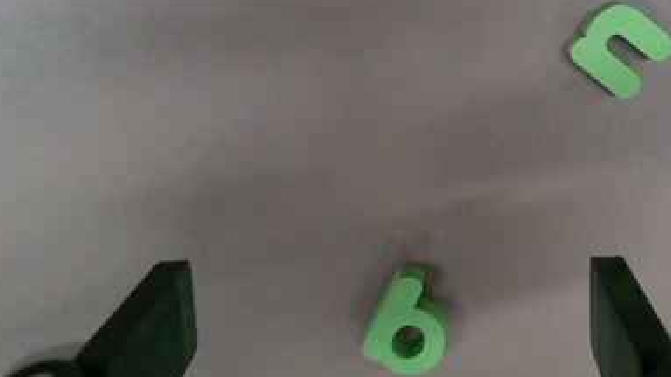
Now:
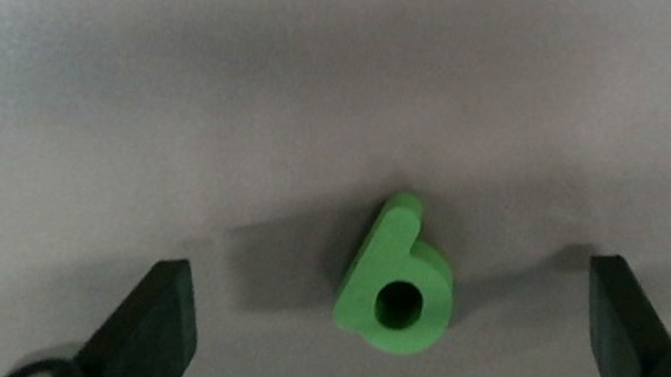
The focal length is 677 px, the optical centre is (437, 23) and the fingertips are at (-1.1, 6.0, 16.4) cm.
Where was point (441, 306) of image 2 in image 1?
[439, 341]
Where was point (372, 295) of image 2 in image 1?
[389, 335]
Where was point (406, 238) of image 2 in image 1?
[413, 296]
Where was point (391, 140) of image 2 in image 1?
[399, 227]
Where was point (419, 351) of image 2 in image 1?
[424, 372]
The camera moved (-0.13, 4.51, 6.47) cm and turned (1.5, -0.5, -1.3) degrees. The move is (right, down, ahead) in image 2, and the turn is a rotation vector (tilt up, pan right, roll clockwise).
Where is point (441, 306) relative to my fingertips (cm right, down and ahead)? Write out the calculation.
Match in image 1: (439, 341)
Lens distortion: small
Corrected for the turn = (439, 341) rotated by (-1.5, 0.5, 1.3) degrees = (437, 363)
Shift in y = 363 − 306 = 57 px
Pixels from centre = 363 − 23 = 340 px
Depth = (focal length × move down − pixels from centre × move ahead) ÷ shift = (677 × 4.51 − 340 × 6.47) ÷ 57 = (3053.27 − 2199.8) ÷ 57 = 853.47 ÷ 57 = 15.0 cm
Right of the camera = (x − centre x) × depth ÷ focal length = (441 − 437) × 15.0 ÷ 677 = 0.1 cm
Down from the camera = (y − centre y) × depth ÷ focal length = (306 − 23) × 15.0 ÷ 677 = 6.3 cm
From the fingertips = (right, down, depth) − fingertips = (0.1, 6.3, 15.0) − (-1.1, 6.0, 16.4) = (1.2, 0.3, -1.4) cm
Between the fingers? yes
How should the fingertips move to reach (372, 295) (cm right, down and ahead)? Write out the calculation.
Match in image 1: (389, 335)
Lens distortion: small
Corrected for the turn = (389, 335) rotated by (-1.5, 0.5, 1.3) degrees = (387, 355)
Shift in y = 355 − 295 = 60 px
Pixels from centre = 355 − 23 = 332 px
Depth = (focal length × move down − pixels from centre × move ahead) ÷ shift = (677 × 4.51 − 332 × 6.47) ÷ 60 = (3053.27 − 2148.04) ÷ 60 = 905.23 ÷ 60 = 15.1 cm
Right of the camera = (x − centre x) × depth ÷ focal length = (372 − 437) × 15.1 ÷ 677 = -1.4 cm
Down from the camera = (y − centre y) × depth ÷ focal length = (295 − 23) × 15.1 ÷ 677 = 6.1 cm
From the fingertips = (right, down, depth) − fingertips = (-1.4, 6.1, 15.1) − (-1.1, 6.0, 16.4) = (-0.3, 0.1, -1.3) cm
Between the fingers? yes
